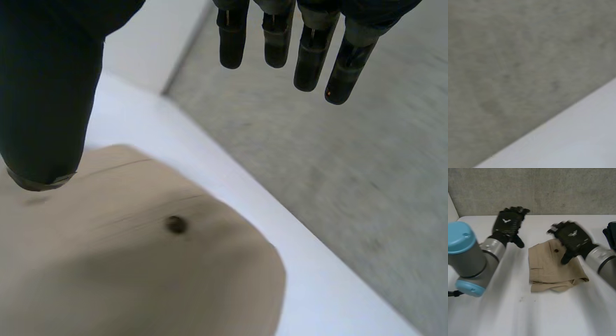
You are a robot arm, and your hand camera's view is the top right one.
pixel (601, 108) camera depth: 597 mm.
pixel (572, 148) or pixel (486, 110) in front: Pixel (572, 148).
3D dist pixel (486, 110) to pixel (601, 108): 270 mm.
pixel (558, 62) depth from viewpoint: 709 mm.
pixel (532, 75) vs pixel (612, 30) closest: Pixel (532, 75).
